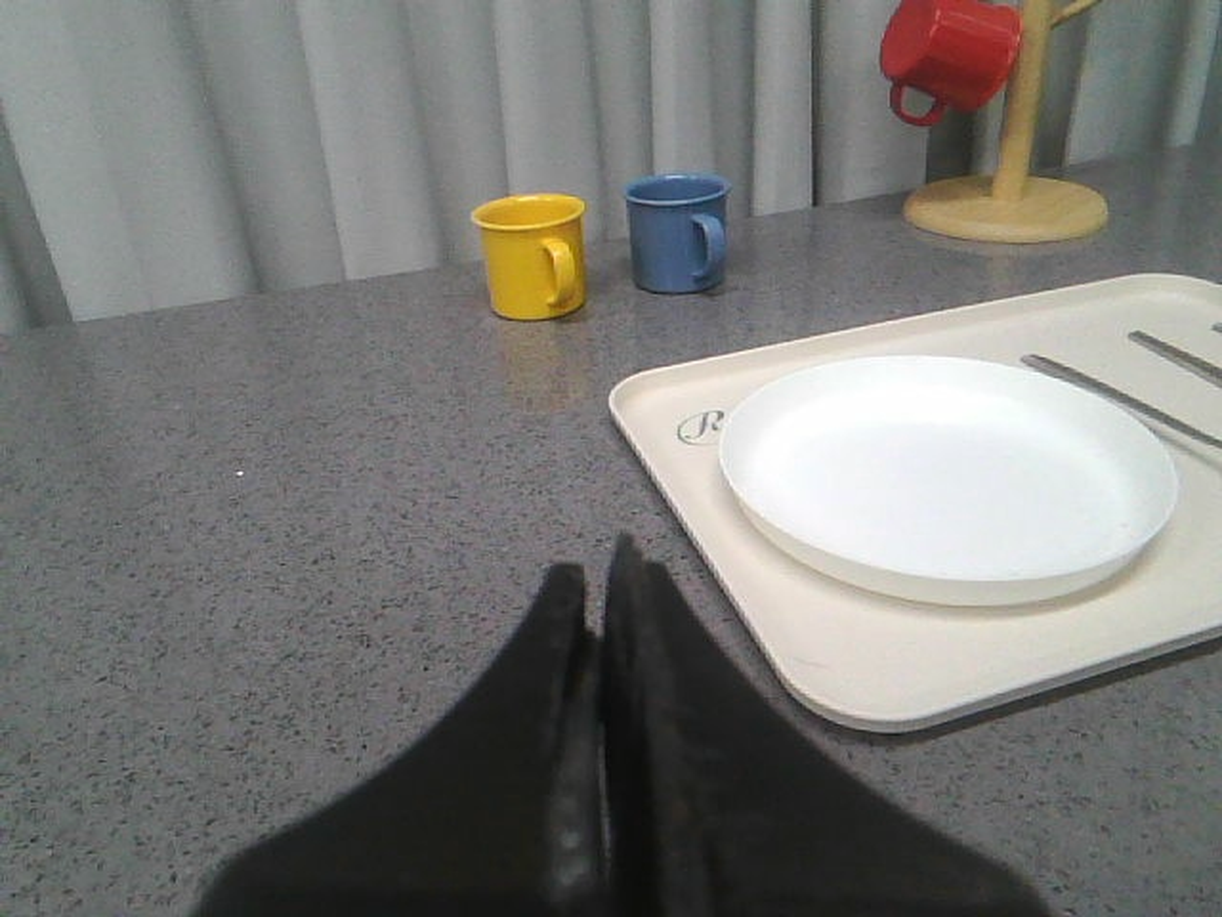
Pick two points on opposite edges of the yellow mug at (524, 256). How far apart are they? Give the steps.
Physical span ≈ 6.6 cm
Opposite edges: (485, 256), (583, 256)
Apparent span = 583 - 485 = 98 px
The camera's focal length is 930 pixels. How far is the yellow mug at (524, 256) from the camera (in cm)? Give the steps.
Depth = focal length · physical span / apparent span = 930 · 6.6 / 98 = 62.6 cm
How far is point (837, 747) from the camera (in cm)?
29.6
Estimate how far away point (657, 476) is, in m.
0.424
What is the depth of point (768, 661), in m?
0.331
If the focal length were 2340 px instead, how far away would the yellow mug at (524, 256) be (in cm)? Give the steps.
Depth = focal length · physical span / apparent span = 2340 · 6.6 / 98 = 157.6 cm
